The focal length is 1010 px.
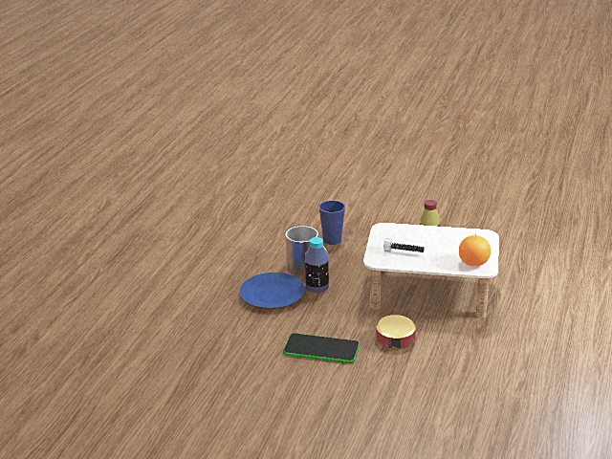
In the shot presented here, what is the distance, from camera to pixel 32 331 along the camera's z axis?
224.9 centimetres

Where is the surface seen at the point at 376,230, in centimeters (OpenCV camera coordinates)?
(16.5, 0.3, 237.5)

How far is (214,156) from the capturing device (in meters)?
3.02

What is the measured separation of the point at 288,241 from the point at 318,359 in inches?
14.50

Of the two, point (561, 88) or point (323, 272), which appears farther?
point (561, 88)

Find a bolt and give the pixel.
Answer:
(402,247)

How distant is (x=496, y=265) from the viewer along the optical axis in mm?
2230

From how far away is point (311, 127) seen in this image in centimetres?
319.2

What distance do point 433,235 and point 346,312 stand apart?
0.900 feet

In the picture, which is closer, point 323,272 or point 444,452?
point 444,452

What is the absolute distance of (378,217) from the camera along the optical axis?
2672mm

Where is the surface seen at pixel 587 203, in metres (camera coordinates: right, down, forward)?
(0.757, -0.071, 2.718)

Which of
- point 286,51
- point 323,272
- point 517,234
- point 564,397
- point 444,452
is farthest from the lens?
point 286,51

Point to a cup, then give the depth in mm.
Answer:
(332, 221), 2511 mm

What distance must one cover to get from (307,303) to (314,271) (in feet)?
0.25

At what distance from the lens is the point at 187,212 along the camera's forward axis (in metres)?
2.72

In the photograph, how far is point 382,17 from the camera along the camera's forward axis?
4146mm

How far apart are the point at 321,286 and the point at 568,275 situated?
59.0cm

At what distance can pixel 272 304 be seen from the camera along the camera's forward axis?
230.3 cm
